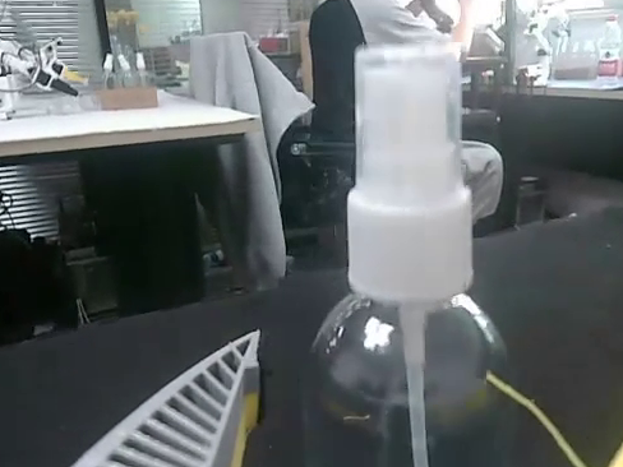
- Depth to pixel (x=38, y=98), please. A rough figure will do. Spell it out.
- one hundred forty-nine centimetres
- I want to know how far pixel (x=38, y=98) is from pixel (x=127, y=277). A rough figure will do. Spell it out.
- fifty centimetres
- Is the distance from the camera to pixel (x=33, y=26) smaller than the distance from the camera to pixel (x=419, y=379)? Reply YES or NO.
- NO
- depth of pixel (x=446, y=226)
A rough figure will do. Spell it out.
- ten centimetres
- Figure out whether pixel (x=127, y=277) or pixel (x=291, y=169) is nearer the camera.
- pixel (x=127, y=277)
